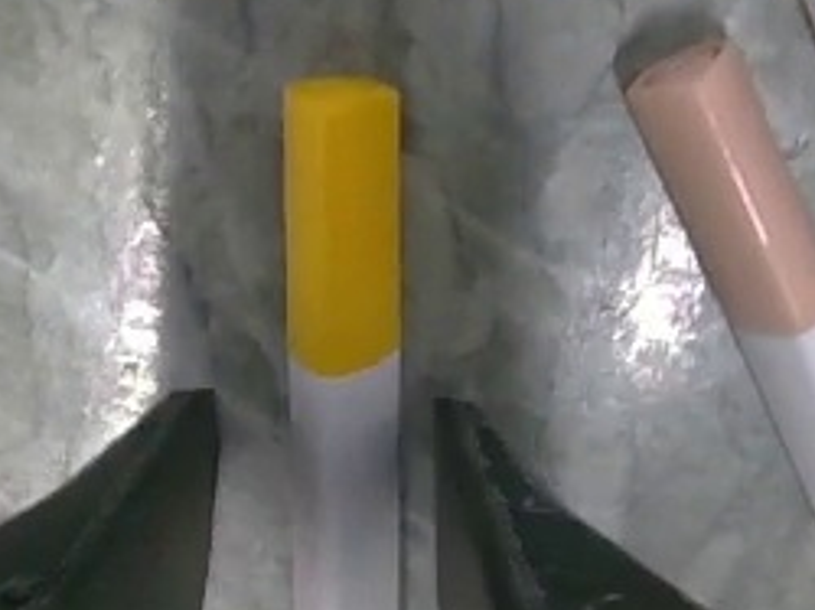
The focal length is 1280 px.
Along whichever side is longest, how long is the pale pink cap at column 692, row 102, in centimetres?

3.3

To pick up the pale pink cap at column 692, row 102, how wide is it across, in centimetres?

1.2

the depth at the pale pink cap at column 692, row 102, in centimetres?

13.1

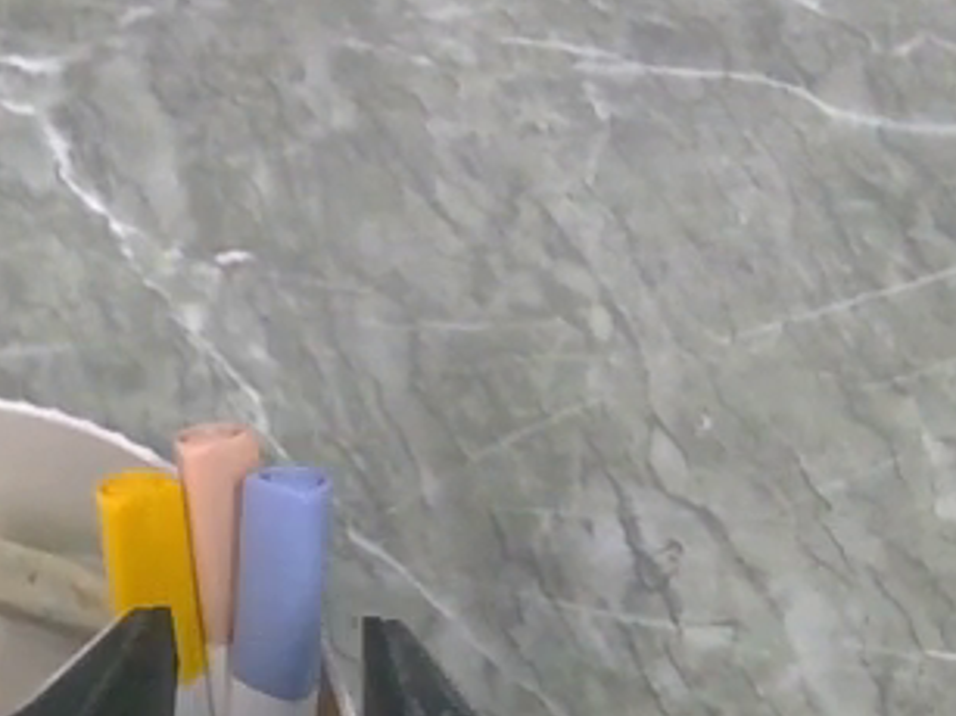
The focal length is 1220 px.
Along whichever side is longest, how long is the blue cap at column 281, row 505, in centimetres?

3.0

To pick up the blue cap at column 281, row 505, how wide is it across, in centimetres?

1.2

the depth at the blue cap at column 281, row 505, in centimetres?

15.8

